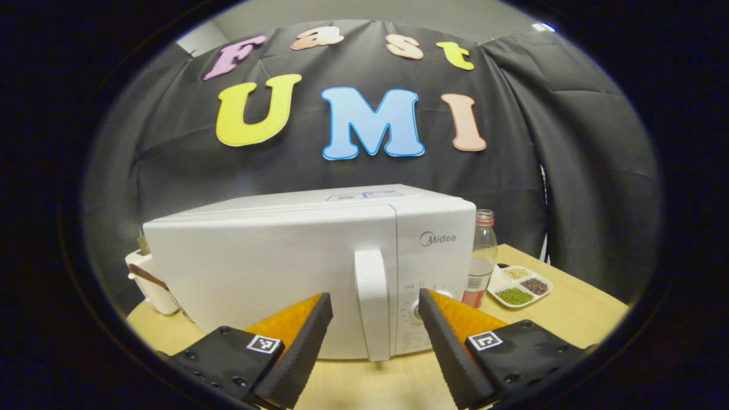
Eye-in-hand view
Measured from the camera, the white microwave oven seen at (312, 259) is 6 inches away.
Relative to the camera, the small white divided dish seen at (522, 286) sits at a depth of 12 inches.
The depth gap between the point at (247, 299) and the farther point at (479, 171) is 21 inches.
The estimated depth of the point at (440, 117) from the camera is 27 inches.
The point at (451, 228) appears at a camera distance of 6 inches.
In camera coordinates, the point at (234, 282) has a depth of 6 inches.
